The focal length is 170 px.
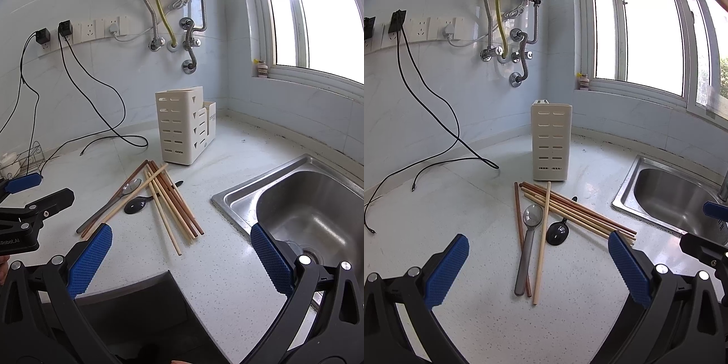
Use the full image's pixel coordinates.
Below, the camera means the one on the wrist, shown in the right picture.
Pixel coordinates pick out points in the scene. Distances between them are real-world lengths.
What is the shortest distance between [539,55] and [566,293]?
83.5cm

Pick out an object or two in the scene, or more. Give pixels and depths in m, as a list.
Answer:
- tabletop (457,210): 0.289 m
- cream holder (552,141): 0.335 m

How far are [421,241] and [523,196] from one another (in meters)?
0.212

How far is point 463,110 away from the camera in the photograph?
0.469 metres

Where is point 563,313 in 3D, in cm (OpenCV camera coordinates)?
(2.1, 14.2, 14.7)

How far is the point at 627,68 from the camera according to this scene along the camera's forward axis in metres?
0.590

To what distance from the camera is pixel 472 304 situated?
14.7 centimetres

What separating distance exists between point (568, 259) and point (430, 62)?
1.860 ft

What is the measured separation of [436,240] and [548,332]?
8.36 inches

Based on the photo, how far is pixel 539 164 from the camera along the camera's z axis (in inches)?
14.21

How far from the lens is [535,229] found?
261mm

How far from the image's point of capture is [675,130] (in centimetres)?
49.8

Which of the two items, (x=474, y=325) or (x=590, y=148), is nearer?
(x=474, y=325)

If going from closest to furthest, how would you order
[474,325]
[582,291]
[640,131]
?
[474,325]
[582,291]
[640,131]

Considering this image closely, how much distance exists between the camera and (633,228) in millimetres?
261

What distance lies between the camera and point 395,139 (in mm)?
319

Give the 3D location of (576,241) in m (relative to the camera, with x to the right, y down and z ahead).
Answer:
(0.046, 0.088, 0.241)

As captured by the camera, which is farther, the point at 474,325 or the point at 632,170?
the point at 632,170
